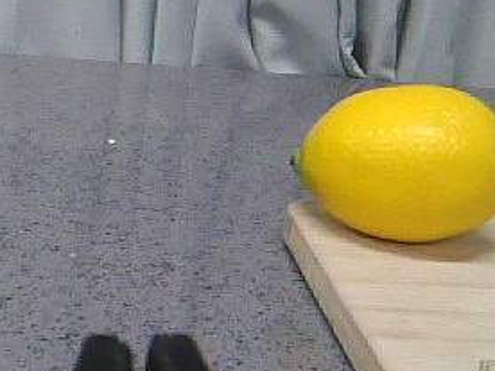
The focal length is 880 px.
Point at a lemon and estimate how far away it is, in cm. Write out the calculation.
Pixel: (413, 163)
Opposite edges: (348, 98), (476, 226)
Size in the image = √((476 − 348)² + (226 − 98)²) = 181 px
Real size ≈ 7.2 cm
Depth = focal length × real size ÷ size in the image = 880 × 7.2 ÷ 181 = 35.0 cm
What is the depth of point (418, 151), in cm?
34.5
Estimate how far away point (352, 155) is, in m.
0.354
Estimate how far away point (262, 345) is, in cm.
32.5
